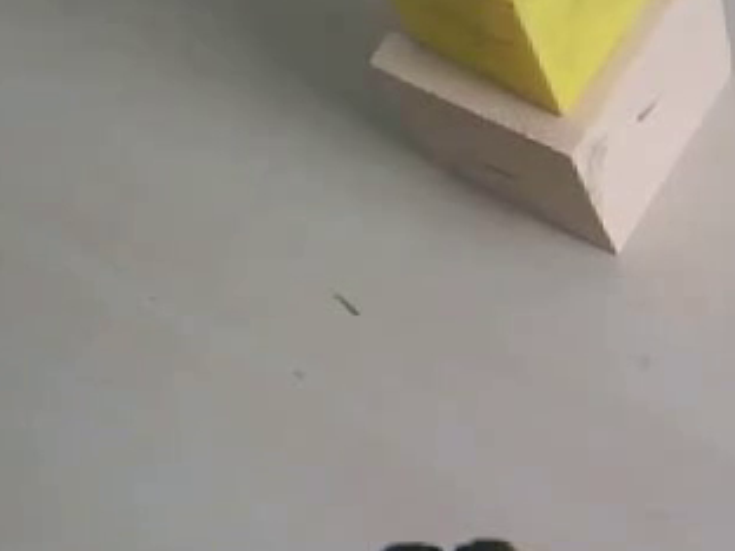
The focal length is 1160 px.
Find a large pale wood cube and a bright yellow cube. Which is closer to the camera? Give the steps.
Large pale wood cube: pixel (587, 170), depth: about 35.9 cm
Bright yellow cube: pixel (540, 29), depth: about 31.2 cm
Compare the depths: 31.2 < 35.9
Answer: bright yellow cube
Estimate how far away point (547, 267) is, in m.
0.425
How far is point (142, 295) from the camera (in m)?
0.481
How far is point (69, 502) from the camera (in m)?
0.461
